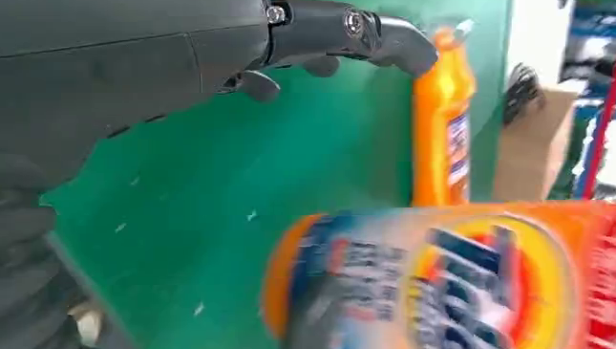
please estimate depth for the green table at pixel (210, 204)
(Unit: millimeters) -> Somewhere near 303 millimeters.
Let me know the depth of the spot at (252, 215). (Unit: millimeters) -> About 336 millimeters.
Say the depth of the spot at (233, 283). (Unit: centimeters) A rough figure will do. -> 33 centimeters, roughly.
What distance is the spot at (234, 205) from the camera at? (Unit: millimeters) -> I'd say 320 millimeters.
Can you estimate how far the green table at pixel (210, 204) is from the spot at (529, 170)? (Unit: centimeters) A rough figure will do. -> Around 59 centimeters, point to point.
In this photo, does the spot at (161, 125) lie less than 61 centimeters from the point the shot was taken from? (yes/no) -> Yes
